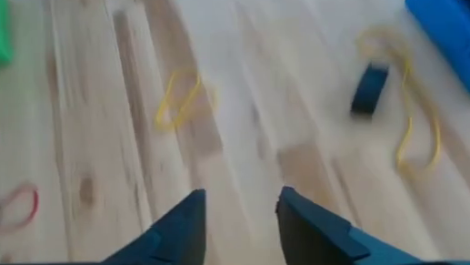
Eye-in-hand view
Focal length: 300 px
Looking through the wrist camera, the vertical separation between the gripper's forward line and the blue basket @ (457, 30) is 6 cm up.
Along where the gripper points, the separation between its tips and the blue basket is 16 cm.
In the left-right direction, the blue basket is displaced from the claw by 18 cm to the right.
